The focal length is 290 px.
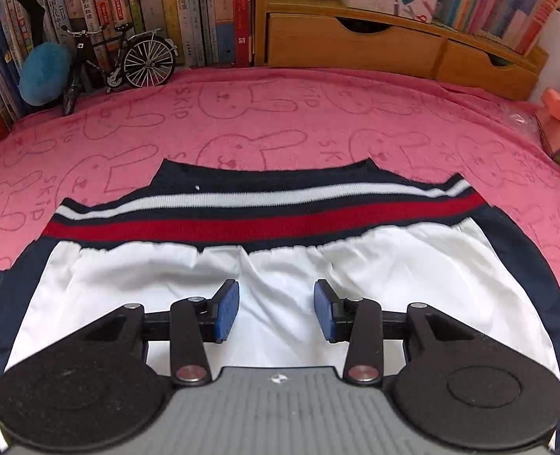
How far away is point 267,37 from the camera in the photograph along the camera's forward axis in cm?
27.9

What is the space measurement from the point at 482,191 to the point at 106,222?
12.72 inches

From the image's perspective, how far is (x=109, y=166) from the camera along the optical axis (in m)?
0.227

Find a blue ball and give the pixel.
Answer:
[42, 75]

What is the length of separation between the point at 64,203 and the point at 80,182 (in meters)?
0.043

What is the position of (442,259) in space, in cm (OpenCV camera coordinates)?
(9.0, 1.9, 14.3)

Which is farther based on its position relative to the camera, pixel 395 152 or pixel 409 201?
pixel 395 152

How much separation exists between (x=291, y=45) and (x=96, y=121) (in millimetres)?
234

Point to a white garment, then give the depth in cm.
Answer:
(378, 272), 14.1 cm

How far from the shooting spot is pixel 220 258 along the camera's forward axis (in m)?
0.158

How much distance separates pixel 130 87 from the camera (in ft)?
0.927

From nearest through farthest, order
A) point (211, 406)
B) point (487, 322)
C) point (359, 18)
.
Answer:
1. point (211, 406)
2. point (487, 322)
3. point (359, 18)

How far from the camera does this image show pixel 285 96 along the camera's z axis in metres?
0.287

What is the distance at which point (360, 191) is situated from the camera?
179 millimetres

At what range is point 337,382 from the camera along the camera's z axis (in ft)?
0.201

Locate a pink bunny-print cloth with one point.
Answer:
(279, 119)

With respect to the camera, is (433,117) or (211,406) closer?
(211,406)

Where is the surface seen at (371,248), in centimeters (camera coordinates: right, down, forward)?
(4.9, 1.1, 15.1)

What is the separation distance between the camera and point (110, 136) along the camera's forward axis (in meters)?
0.248

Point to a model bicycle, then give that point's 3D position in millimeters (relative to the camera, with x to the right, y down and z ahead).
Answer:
(122, 61), at (-184, -191, 263)

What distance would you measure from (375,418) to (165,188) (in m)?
0.171
